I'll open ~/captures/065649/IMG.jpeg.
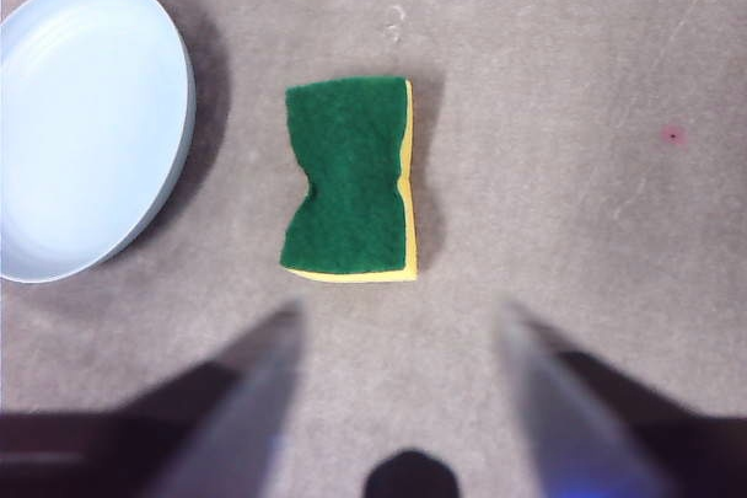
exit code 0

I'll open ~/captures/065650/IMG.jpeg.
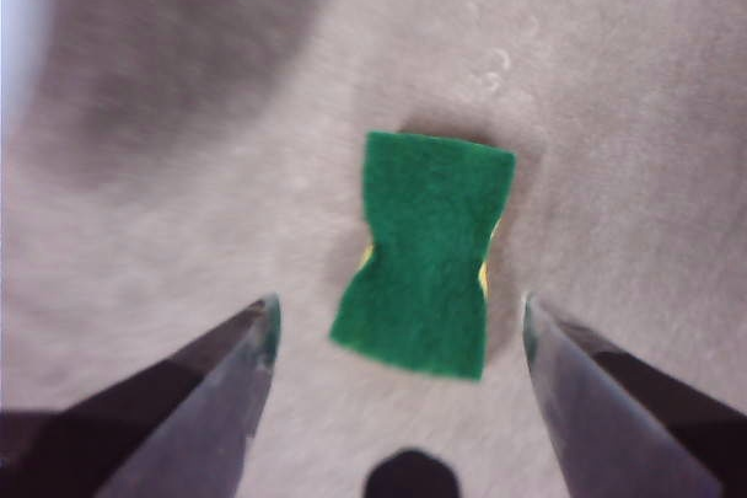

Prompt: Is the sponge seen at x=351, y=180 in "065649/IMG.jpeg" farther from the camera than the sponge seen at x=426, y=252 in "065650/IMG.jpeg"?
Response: yes

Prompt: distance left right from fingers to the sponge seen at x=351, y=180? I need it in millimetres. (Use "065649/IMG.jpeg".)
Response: 25 to the left

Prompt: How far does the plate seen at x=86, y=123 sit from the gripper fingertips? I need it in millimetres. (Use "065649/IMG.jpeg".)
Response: 328

